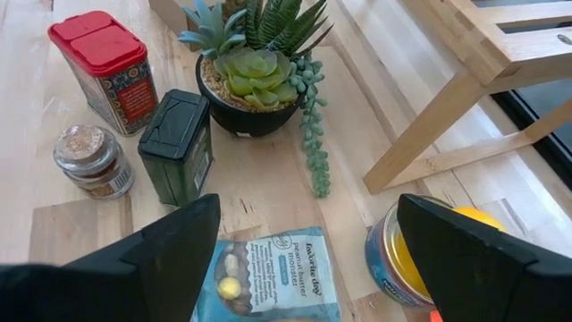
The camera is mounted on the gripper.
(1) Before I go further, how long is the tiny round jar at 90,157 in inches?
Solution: roughly 2.6 inches
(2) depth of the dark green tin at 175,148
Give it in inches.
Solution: roughly 7.3 inches
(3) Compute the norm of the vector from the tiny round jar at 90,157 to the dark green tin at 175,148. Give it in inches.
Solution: roughly 2.6 inches
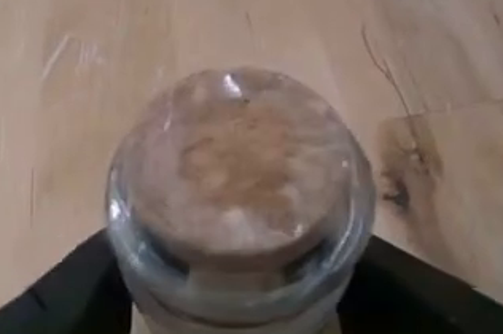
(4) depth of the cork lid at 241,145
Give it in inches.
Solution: roughly 2.9 inches
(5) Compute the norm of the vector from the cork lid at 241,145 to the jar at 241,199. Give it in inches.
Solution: roughly 0.3 inches
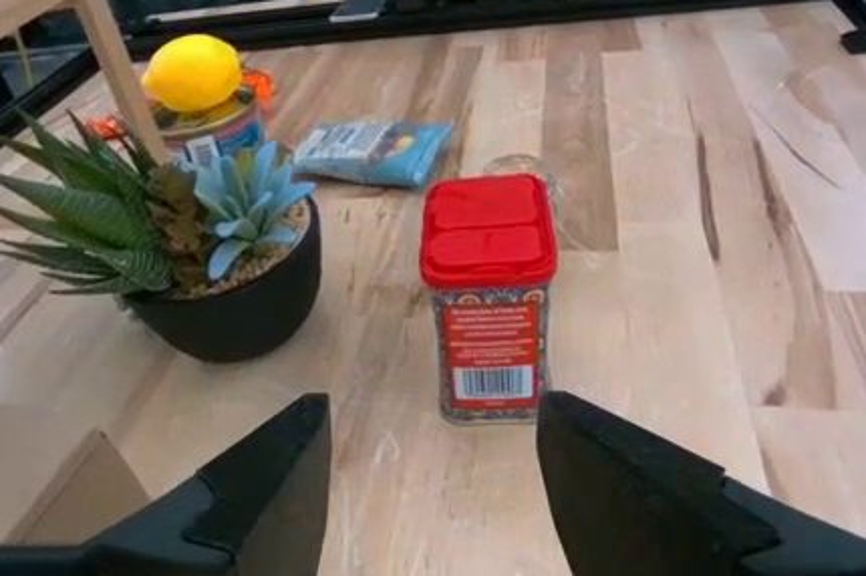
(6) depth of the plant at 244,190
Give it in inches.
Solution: roughly 10.7 inches
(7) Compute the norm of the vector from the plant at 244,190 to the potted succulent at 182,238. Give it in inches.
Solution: roughly 1.3 inches
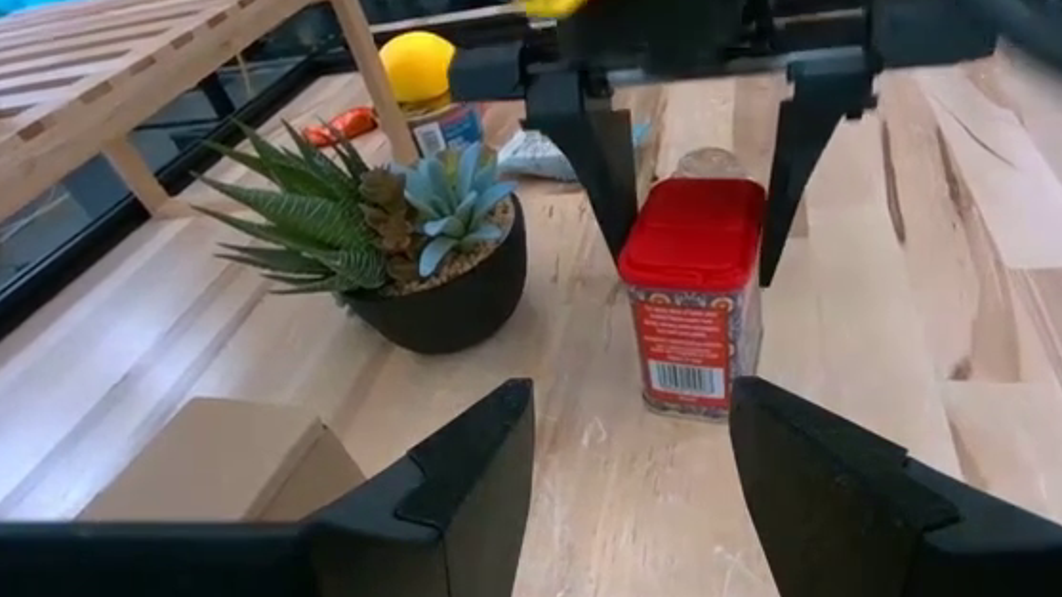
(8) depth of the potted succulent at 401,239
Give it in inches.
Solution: roughly 10.7 inches
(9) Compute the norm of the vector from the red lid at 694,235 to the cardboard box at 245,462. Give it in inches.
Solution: roughly 6.5 inches
